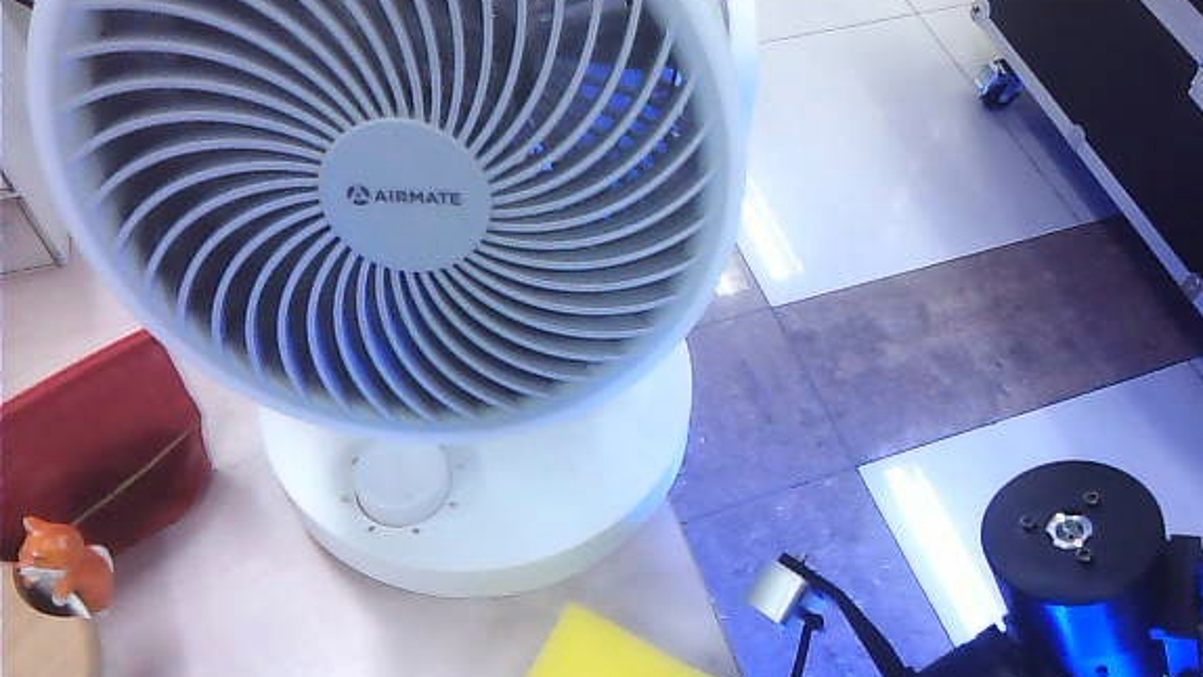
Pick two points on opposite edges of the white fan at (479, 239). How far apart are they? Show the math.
Physical size ≈ 18.4 cm
Edges: (80, 239), (732, 239)
Apparent size = 732 - 80 = 652 px
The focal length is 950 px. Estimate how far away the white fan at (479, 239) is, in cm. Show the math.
Depth = focal length * physical size / apparent size = 950 * 18.4 / 652 = 26.8 cm
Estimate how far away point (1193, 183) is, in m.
1.44
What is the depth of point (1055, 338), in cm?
154.4
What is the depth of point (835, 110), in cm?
180.2
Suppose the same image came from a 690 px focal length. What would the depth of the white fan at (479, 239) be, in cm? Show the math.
Depth = focal length * physical size / apparent size = 690 * 18.4 / 652 = 19.5 cm
